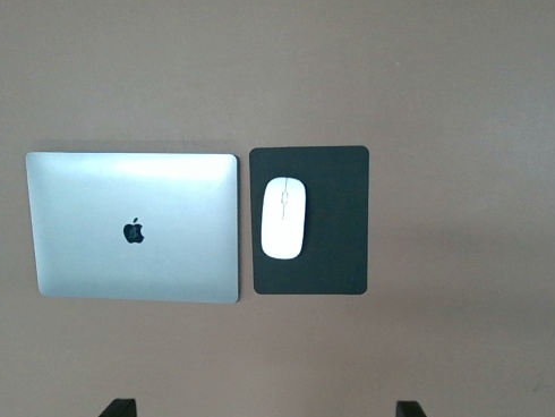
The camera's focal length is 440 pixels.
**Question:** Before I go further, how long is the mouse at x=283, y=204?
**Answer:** approx. 0.113 meters

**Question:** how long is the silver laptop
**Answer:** approx. 0.304 meters

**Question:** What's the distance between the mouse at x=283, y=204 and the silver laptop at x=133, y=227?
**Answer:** approx. 0.220 meters

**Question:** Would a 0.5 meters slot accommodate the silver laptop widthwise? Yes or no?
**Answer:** yes

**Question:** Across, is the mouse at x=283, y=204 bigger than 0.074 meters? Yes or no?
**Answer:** no

